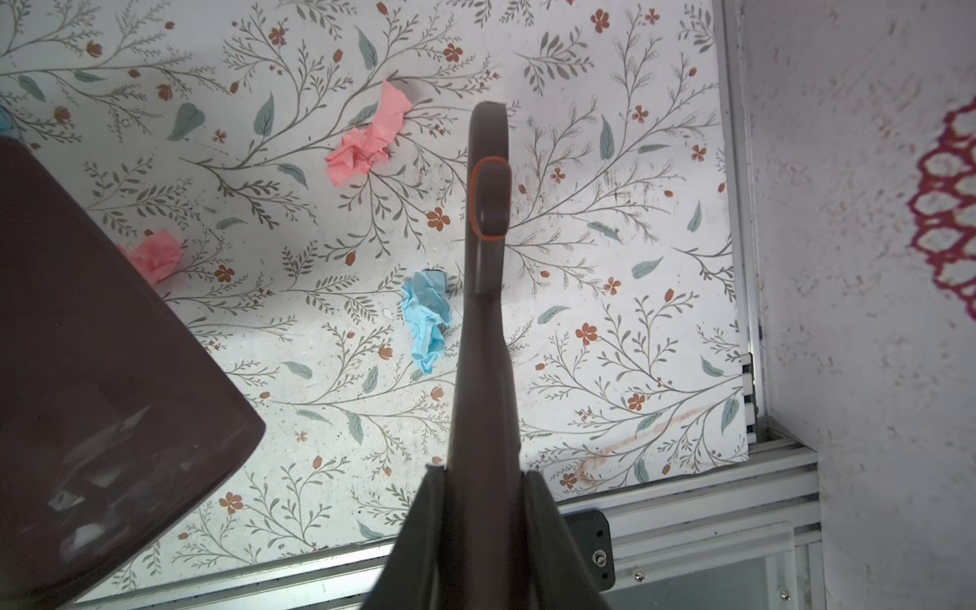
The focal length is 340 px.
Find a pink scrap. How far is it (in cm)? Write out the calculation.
Pixel: (361, 151)
Edge pixels: (336, 186), (404, 95)
Span in pixels = sqrt((404 - 336)**2 + (186 - 95)**2) = 114 px
Real span ~ 8.5 cm
Distance from the camera = focal length * real span / span in pixels = 340 * 8.5 / 114 = 25.4 cm
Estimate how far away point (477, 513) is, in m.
0.08
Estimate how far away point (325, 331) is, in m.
0.29
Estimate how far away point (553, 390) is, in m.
0.31
